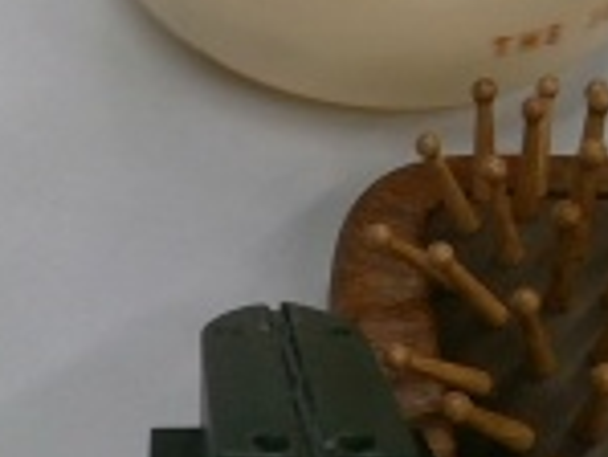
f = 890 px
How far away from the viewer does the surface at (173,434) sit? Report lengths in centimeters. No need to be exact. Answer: 9cm or so.
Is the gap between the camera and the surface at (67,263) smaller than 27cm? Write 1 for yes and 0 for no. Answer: 1
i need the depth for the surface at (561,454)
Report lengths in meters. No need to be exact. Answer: Looks like 0.09m.
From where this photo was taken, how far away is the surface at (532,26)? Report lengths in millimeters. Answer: Approximately 147mm.
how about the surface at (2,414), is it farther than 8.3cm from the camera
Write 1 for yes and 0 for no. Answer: 1
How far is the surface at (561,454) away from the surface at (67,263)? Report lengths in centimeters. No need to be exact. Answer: Close to 8cm.
